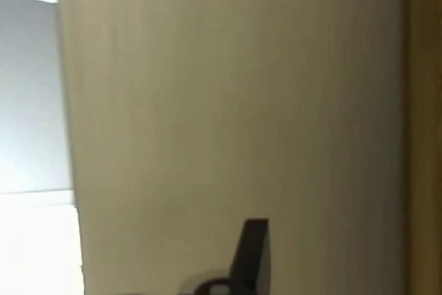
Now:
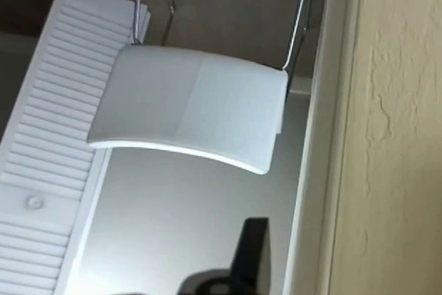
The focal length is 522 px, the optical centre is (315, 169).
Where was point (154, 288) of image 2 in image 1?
[14, 163]
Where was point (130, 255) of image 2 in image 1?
out of view
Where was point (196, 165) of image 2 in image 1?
[24, 14]
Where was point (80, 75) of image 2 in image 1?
out of view
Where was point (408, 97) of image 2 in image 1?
out of view
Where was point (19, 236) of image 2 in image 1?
out of view
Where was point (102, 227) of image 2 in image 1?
out of view
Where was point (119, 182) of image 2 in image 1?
out of view
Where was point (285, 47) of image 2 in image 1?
out of view
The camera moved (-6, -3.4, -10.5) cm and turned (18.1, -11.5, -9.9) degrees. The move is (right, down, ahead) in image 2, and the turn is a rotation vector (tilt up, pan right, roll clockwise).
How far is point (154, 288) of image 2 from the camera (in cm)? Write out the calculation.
Same point in image 1: (14, 163)
Lens distortion: small
Without the rotation = (14, 163) rotated by (-18.1, 11.5, 9.9) degrees = (125, 284)
Shift in x = 125 - 154 = -29 px
Pixels from centre = 125 - 315 = -190 px
Depth = (focal length * move right - pixels from centre * move ahead) / shift = (522 * (-6) - (-190) * (-10.5)) / (-29) = (-3132 - 1995) / (-29) = -5127 / (-29) = 176.8 cm
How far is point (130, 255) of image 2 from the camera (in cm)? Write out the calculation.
Same point in image 1: out of view, so can't triangulate
Estimated depth: about 178.0 cm
